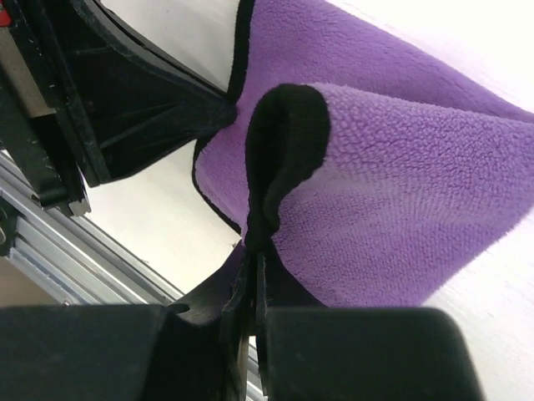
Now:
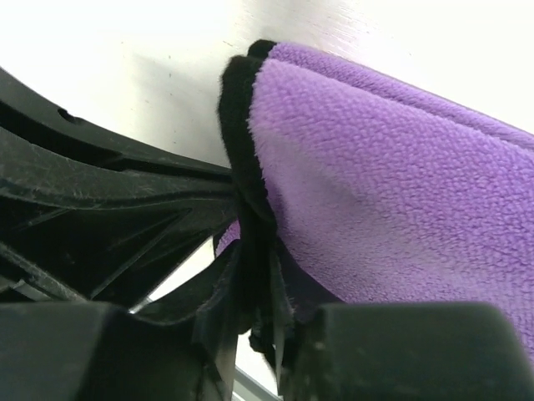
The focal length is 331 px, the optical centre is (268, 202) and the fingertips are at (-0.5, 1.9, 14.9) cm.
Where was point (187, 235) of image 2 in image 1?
[177, 129]
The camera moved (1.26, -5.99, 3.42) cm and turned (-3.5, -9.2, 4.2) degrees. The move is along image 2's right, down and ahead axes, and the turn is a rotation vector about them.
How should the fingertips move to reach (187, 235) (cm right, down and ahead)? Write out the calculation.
Same point in image 1: (177, 129)
Lens distortion: small
Without the rotation = (177, 129) rotated by (3.5, 9.2, -4.2) degrees = (226, 115)
Shift in y = 115 - 235 = -120 px
Pixels from centre = 115 - 202 = -87 px
Depth = (focal length * move down - pixels from centre * move ahead) / shift = (331 * (-5.99) - (-87) * 3.42) / (-120) = (-1982.69 - (-297.54)) / (-120) = -1685.15 / (-120) = 14.0 cm
Right of the camera = (x - centre x) * depth / focal length = (187 - 268) * 14.0 / 331 = -3.4 cm
Down from the camera = (y - centre y) * depth / focal length = (235 - 202) * 14.0 / 331 = 1.4 cm
From the fingertips = (right, down, depth) - fingertips = (-3.4, 1.4, 14.0) - (-0.5, 1.9, 14.9) = (-2.9, -0.5, -0.9) cm
If I closed now, would that point be between the fingertips? maybe
